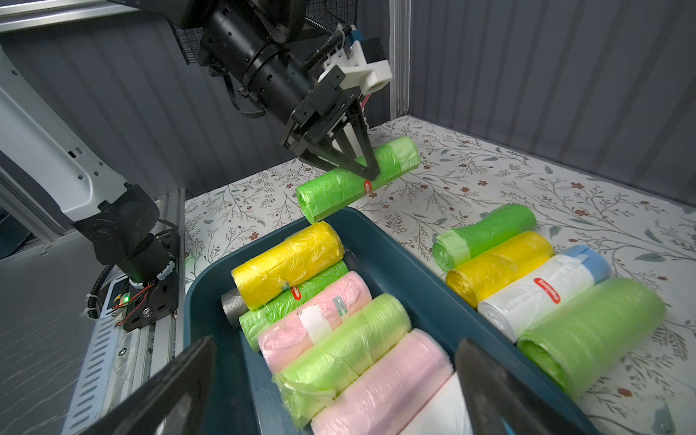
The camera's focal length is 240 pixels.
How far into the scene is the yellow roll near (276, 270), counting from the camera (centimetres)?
28 centimetres
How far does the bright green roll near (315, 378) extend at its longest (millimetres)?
140 millimetres
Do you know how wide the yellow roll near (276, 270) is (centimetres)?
5 centimetres
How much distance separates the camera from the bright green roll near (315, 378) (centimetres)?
21 centimetres
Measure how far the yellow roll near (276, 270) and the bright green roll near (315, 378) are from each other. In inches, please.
4 inches
